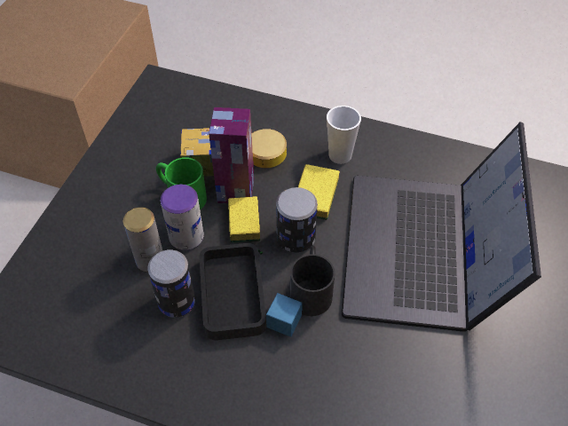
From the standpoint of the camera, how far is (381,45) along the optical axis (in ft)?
10.062

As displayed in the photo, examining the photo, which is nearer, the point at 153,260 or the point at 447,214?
the point at 153,260

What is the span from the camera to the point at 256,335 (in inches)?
47.11

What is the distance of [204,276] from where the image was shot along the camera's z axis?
4.047 ft

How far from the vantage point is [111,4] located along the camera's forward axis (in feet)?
7.934

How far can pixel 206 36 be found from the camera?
310.5cm

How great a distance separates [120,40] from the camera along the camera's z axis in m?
2.308

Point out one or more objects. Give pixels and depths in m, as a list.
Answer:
- can [171,283]: 1.127 m
- cup [342,137]: 1.361 m

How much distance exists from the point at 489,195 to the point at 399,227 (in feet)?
0.574

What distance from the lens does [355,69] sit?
2.972m

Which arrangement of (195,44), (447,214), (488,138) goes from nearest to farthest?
(447,214) < (488,138) < (195,44)

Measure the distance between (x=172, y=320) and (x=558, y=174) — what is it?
82.7 cm

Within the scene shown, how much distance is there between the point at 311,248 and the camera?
122.0 cm

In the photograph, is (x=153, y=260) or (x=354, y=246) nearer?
(x=153, y=260)

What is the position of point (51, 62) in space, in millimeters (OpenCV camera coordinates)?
(-750, -484, 2236)

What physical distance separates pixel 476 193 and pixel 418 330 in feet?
0.959

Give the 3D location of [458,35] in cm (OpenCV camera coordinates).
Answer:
(78.1, -79.7, 311.0)

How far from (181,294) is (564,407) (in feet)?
2.131
